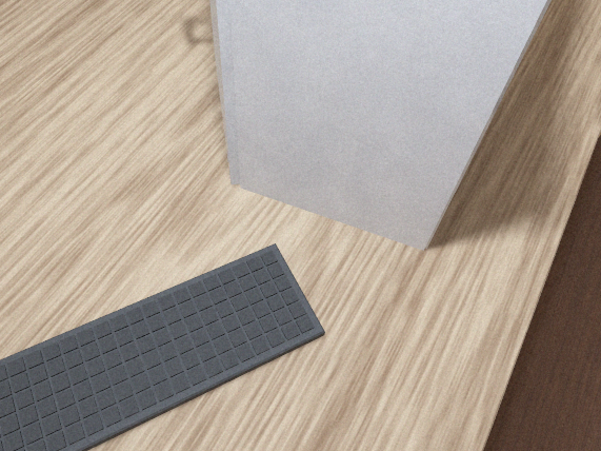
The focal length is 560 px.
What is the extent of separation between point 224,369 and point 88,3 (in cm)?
69.3

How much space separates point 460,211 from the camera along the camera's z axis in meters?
0.767

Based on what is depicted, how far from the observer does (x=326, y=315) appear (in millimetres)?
677

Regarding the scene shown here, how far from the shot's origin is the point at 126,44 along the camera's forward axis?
0.901 metres

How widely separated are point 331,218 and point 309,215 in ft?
0.093

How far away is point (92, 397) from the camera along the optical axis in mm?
596

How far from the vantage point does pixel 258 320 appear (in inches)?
25.75

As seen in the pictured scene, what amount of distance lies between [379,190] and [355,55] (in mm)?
194

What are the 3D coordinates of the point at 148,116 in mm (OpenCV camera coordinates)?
(-225, -162, 824)

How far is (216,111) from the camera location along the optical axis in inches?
32.94

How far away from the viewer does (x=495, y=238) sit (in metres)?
0.747

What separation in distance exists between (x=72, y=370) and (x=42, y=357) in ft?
0.127

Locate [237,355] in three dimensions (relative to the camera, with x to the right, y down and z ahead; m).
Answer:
(-0.071, 0.145, 0.632)

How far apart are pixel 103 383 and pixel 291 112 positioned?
0.353 meters

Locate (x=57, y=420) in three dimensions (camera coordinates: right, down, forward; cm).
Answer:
(-25.1, 20.1, 58.2)

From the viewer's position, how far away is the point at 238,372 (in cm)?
62.3

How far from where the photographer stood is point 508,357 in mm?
664
